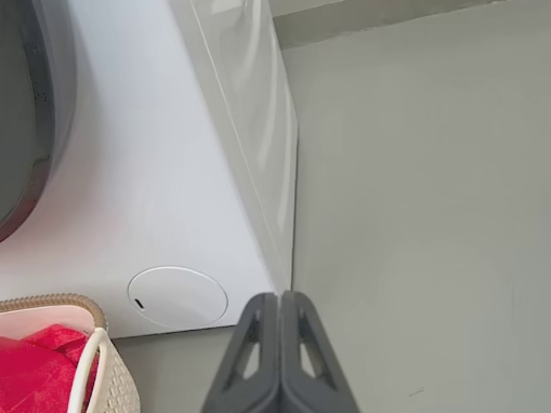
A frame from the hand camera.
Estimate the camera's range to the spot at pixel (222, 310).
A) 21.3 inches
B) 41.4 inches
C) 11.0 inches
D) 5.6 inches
A) 21.3 inches
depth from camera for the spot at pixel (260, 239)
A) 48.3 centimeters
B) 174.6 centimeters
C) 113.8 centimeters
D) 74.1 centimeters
A) 48.3 centimeters
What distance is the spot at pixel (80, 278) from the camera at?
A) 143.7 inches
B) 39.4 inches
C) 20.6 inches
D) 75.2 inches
C) 20.6 inches
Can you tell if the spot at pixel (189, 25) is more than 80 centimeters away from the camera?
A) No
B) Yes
A) No
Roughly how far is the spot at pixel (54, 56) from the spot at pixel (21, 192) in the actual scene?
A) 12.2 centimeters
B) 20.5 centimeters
A) 12.2 centimeters
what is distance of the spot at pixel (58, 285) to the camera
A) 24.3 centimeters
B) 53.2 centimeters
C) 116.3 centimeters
B) 53.2 centimeters
